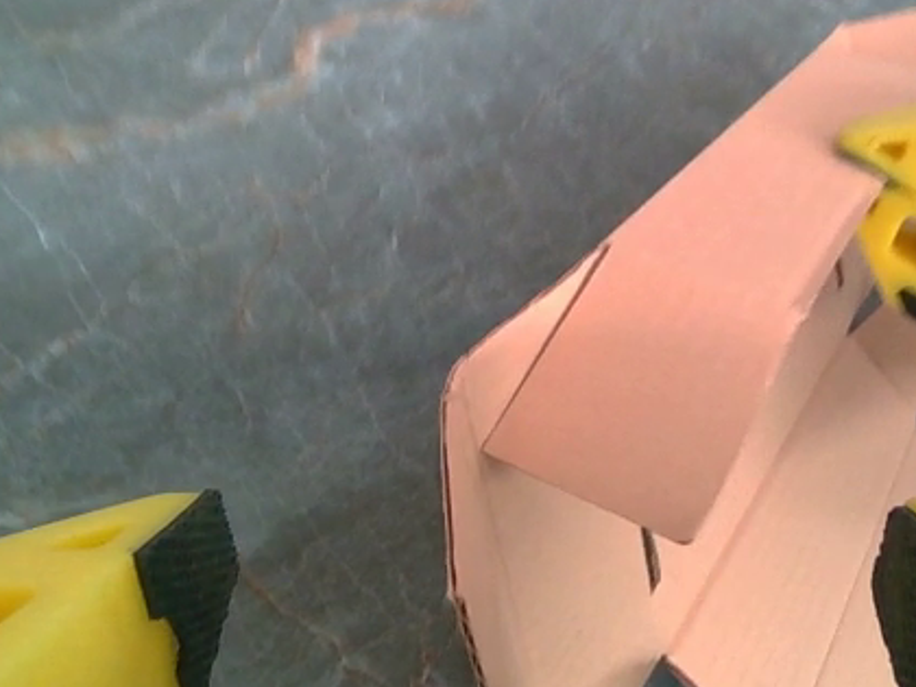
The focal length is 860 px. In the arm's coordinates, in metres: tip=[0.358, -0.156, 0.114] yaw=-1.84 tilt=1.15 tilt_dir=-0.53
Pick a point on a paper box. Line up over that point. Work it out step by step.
Paper box: at (688, 347)
Going straight down, the gripper lands at: (291, 668)
Offset right in the image ≈ 0.031 m
Offset up in the image ≈ 0.037 m
Image right, in the arm's axes = (cos(yaw), sin(yaw)) = (cos(-1.84), sin(-1.84)) = (-0.266, -0.964)
Image up, in the arm's axes = (-sin(yaw), cos(yaw)) = (0.964, -0.266)
Move = offset right × image right + offset up × image up = 0.031 × (-0.266, -0.964) + 0.037 × (0.964, -0.266) = (0.027, -0.040) m
Goal = tip + move = (0.358, -0.156) + (0.027, -0.040) = (0.385, -0.196) m
Length of the move = √(0.027² + (-0.040)²) = 0.048 m
Lined up before moving (within 0.02 m)? 0.048 ≥ 0.02, so no
